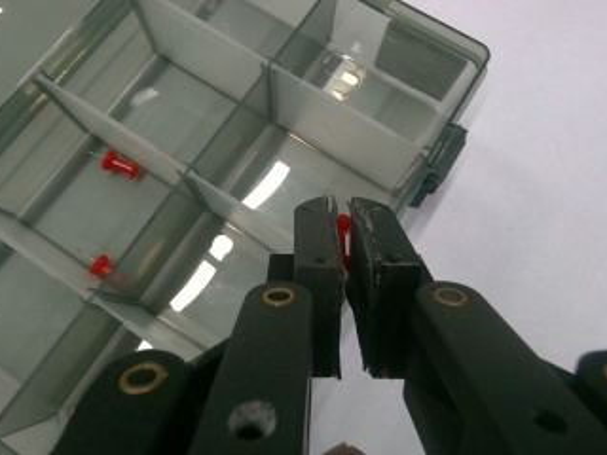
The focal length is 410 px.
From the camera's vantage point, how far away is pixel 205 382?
0.215 ft

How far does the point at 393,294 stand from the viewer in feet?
0.259

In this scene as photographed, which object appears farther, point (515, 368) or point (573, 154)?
point (573, 154)

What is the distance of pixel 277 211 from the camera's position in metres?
0.174

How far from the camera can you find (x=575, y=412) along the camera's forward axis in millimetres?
50

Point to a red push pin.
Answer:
[342,236]

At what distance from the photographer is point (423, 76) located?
0.584ft

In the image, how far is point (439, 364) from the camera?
0.210 feet

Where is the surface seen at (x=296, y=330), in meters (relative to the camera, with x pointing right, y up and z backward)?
(-0.001, -0.016, -0.063)

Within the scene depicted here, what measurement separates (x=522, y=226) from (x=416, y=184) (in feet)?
0.230

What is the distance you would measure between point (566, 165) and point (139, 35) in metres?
0.205

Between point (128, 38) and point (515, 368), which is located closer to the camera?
point (515, 368)

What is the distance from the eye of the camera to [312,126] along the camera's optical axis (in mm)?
166

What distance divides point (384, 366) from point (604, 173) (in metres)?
0.168

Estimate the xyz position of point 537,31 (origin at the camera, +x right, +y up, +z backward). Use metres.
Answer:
(0.116, 0.097, -0.204)

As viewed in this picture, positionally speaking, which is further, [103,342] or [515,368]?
[103,342]

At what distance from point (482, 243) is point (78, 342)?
15.9cm

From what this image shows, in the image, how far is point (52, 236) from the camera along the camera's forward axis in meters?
0.166
